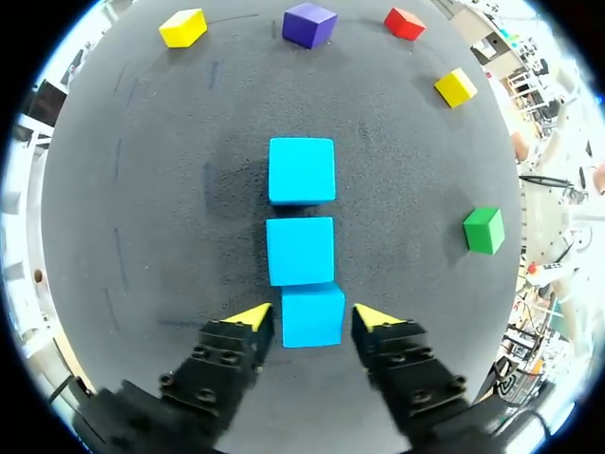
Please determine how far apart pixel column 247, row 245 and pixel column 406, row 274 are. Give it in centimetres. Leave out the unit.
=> 11.0
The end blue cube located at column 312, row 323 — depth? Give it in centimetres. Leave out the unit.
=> 8.6
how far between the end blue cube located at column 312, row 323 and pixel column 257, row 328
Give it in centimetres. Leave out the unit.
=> 2.6
